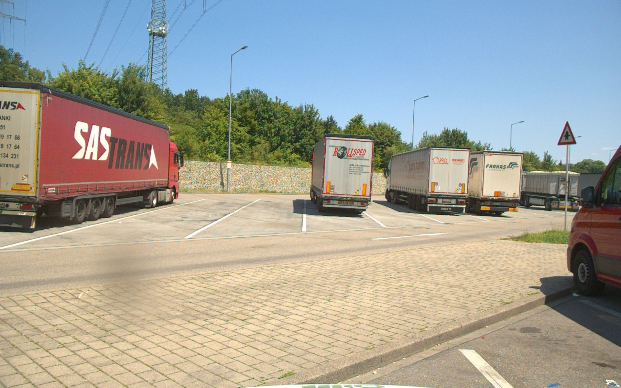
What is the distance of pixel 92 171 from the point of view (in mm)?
18290

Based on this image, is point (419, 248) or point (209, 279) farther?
point (419, 248)

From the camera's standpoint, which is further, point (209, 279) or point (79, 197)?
point (79, 197)

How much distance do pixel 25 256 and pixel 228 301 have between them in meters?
6.78

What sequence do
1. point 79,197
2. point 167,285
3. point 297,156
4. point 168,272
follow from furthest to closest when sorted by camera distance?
point 297,156
point 79,197
point 168,272
point 167,285

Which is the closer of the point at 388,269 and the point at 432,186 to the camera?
the point at 388,269

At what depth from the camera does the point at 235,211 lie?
26.3m

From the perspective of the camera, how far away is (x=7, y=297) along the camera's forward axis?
6046 mm

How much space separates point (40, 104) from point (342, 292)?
1169 cm

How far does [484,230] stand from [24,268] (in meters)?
16.4

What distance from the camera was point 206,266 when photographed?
9.80 metres

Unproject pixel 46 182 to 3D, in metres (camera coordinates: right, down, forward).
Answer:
(-7.78, -0.22, 15.06)

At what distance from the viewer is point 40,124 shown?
14513mm

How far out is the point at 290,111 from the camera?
6097 centimetres

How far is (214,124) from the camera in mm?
51270

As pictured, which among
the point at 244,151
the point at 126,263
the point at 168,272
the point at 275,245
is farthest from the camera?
the point at 244,151

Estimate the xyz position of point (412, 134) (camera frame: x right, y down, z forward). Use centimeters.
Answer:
(1276, -703, 6907)

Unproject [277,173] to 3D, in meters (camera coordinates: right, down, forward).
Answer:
(-3.86, -1.65, 53.35)

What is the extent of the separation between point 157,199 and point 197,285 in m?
20.3

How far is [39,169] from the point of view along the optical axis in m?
14.6

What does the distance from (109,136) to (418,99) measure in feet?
178

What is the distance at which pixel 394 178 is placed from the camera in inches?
1728

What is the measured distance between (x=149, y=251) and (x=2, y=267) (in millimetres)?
3173
